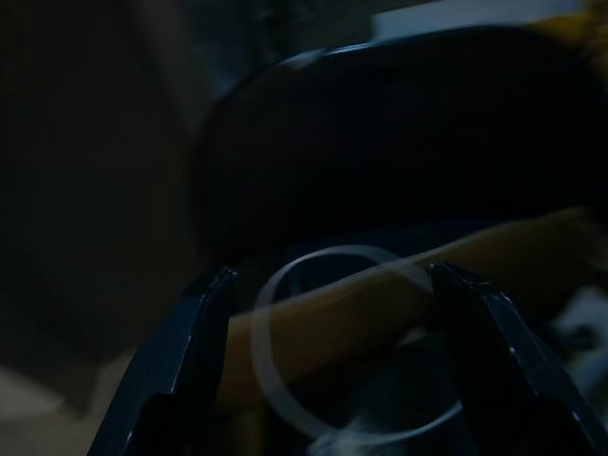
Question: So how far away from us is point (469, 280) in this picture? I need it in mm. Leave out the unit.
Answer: 94

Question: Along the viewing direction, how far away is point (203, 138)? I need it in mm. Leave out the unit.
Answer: 325

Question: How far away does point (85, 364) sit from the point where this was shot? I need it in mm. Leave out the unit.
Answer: 909

